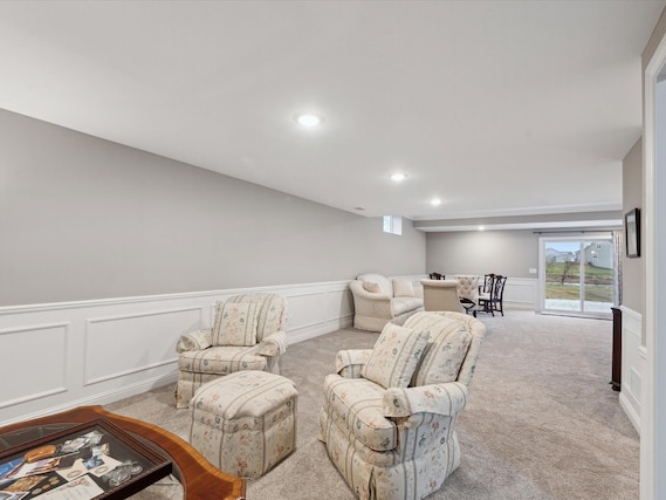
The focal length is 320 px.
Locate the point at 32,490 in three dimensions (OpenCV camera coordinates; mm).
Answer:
(-1025, 820, 1109)

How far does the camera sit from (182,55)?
1.70m

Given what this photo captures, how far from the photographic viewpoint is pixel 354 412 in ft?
5.89

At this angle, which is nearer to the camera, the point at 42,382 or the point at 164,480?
the point at 164,480

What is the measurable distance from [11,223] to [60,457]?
203 centimetres

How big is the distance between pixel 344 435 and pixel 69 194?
289 cm

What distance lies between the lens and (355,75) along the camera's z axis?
6.01 feet

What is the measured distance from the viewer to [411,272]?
362 inches

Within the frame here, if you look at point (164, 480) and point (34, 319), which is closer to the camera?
point (164, 480)

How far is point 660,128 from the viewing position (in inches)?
54.4

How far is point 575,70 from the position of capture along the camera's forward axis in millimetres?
1745

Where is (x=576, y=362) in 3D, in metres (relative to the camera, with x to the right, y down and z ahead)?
(3.27, 1.51, 4.22)

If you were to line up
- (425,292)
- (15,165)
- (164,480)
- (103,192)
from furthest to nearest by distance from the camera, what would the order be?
(425,292), (103,192), (15,165), (164,480)

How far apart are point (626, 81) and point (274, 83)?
81.9 inches

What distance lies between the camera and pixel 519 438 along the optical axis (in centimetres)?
238

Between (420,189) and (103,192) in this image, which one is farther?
(420,189)

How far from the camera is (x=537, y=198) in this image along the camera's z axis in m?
5.27

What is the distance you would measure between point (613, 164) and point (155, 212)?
4.91 meters

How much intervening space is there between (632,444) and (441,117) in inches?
109

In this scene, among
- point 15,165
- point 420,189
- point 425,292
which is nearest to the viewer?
point 15,165

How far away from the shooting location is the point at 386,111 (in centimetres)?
228

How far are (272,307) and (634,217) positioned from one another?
11.0ft

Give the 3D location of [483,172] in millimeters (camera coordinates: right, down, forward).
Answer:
(1828, -932, 3817)
